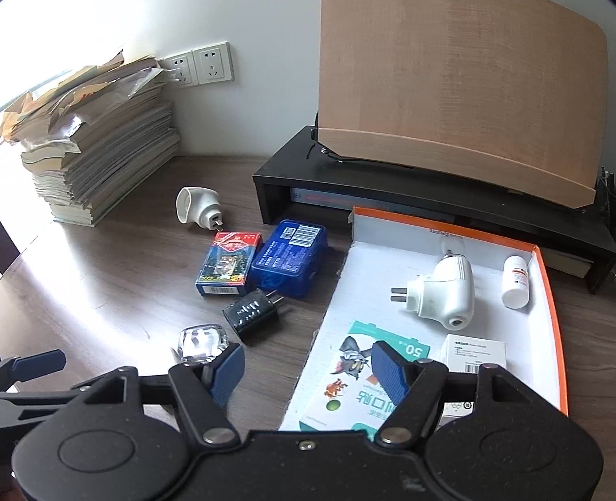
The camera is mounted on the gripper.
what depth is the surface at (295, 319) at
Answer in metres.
0.294 metres
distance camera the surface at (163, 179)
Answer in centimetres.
57.0 centimetres
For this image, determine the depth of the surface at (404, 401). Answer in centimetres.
6.6 centimetres
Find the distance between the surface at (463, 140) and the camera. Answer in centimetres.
31.4 centimetres
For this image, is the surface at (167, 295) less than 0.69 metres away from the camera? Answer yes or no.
yes
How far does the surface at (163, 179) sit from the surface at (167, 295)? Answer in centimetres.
34.1 centimetres
